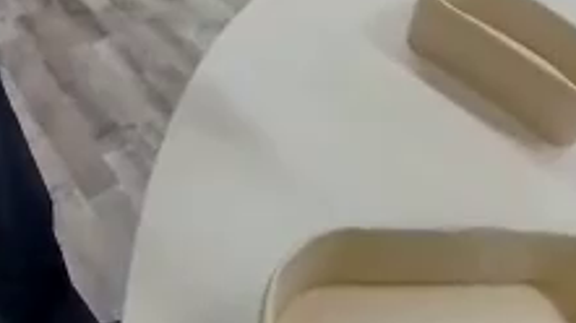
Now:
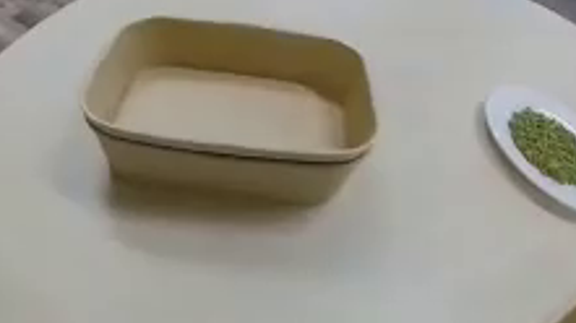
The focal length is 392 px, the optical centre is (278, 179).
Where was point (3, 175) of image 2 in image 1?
[314, 85]
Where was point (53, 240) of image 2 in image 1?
[385, 157]
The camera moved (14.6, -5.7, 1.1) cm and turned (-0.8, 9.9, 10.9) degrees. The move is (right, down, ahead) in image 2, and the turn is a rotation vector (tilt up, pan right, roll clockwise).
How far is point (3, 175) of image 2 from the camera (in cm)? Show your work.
Match in image 1: (314, 85)
Lens distortion: too large to triangulate
Depth ≈ 22.3 cm
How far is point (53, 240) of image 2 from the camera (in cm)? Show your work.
Match in image 1: (385, 157)
Lens distortion: too large to triangulate
Depth ≈ 20.5 cm
